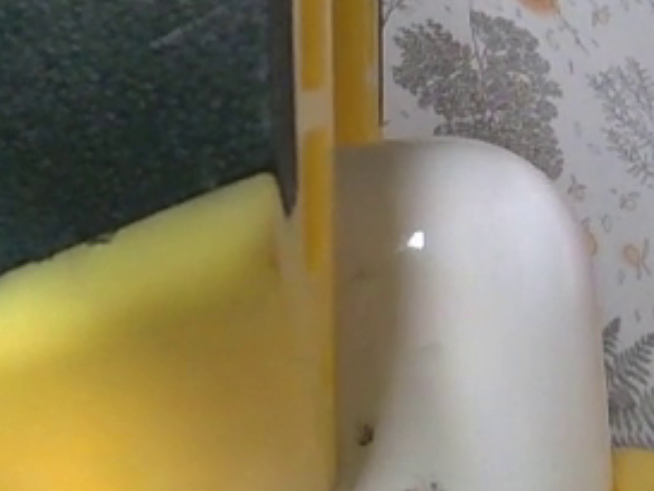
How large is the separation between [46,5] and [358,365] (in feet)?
0.14

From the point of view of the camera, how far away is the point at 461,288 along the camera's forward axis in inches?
3.14

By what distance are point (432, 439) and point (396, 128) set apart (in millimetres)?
324

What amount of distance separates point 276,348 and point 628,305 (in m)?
0.38

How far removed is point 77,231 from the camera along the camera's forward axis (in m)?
0.05

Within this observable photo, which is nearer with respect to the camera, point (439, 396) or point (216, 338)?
point (216, 338)

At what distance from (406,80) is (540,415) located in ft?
1.12

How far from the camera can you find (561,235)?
8.5 centimetres

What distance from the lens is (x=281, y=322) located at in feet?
0.17

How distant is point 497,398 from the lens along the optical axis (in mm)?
79

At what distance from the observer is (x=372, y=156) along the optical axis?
0.09 meters

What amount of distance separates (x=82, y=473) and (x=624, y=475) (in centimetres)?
4.9

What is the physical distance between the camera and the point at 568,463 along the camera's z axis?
0.08 metres

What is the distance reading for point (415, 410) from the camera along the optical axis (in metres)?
0.08

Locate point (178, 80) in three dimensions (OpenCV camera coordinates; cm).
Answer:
(-0.7, -0.8, 4.7)

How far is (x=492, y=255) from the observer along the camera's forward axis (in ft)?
0.27

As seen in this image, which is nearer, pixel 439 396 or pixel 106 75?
pixel 106 75

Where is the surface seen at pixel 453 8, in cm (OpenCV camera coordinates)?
(6.1, -11.4, 43.8)

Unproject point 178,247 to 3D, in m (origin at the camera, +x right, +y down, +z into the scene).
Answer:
(-0.008, 0.000, 0.049)
